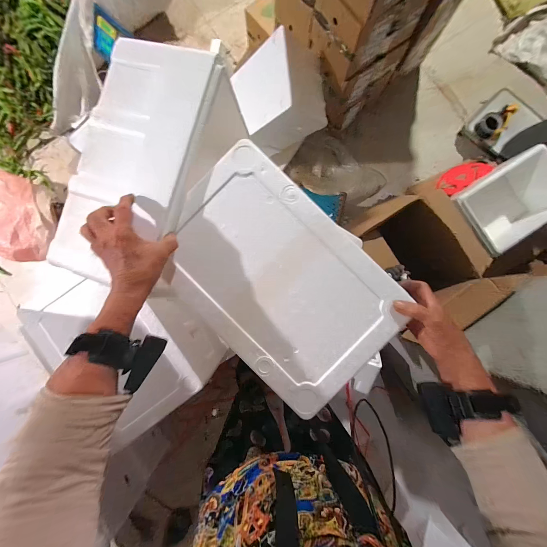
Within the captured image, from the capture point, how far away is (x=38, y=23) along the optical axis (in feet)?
3.37

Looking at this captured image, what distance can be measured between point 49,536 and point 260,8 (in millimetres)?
1532

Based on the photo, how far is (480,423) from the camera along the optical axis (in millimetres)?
310

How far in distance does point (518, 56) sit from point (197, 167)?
1.48 m

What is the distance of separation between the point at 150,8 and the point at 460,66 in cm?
141.5

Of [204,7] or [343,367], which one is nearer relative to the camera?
[343,367]

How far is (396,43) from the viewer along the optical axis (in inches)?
32.57

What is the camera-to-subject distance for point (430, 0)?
0.74m

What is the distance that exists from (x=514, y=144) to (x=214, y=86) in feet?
3.90

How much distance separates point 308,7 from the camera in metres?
0.81

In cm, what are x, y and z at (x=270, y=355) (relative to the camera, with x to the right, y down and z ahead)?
(-0.4, 13.1, 39.5)

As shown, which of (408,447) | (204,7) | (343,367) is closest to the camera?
(343,367)

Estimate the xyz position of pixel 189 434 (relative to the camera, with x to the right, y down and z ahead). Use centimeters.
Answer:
(-40.2, 76.7, 118.3)

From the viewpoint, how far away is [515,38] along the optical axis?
105.2cm

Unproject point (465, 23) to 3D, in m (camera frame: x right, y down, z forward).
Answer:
(0.835, -1.089, 1.081)

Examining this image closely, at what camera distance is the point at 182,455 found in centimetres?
116.5

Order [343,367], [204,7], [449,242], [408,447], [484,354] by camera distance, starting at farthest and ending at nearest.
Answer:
[204,7]
[408,447]
[449,242]
[484,354]
[343,367]

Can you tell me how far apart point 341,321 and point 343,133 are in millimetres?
1023

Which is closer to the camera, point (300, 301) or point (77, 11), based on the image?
point (300, 301)

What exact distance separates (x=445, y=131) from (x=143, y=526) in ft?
7.12

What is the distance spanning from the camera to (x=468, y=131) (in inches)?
40.66

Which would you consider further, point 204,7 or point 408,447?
point 204,7

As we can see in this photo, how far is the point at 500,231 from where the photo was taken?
0.93 metres
